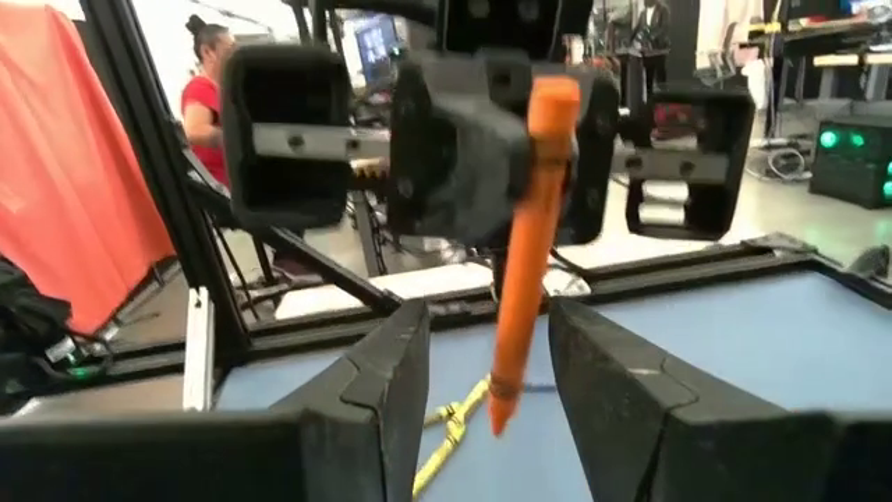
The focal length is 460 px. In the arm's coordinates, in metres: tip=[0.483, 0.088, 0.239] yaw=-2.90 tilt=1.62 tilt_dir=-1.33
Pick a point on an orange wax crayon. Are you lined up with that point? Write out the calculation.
Orange wax crayon: pixel (528, 251)
Going straight down, the gripper lands at: (488, 335)
Offset right in the image: about 0.011 m
Offset up in the image: about -0.004 m
Image right, in the arm's axes = (cos(yaw), sin(yaw)) = (cos(-2.90), sin(-2.90)) = (-0.971, -0.239)
Image up, in the arm's axes = (-sin(yaw), cos(yaw)) = (0.239, -0.971)
Move = offset right * image right + offset up * image up = 0.011 * (-0.971, -0.239) + (-0.004) * (0.239, -0.971) = (-0.012, 0.001) m
Target = tip + move = (0.483, 0.088) + (-0.012, 0.001) = (0.471, 0.089) m
Length of the move = sqrt((-0.012)^2 + 0.001^2) = 0.012 m
Lined up (within 0.02 m)? 0.012 < 0.02, so yes
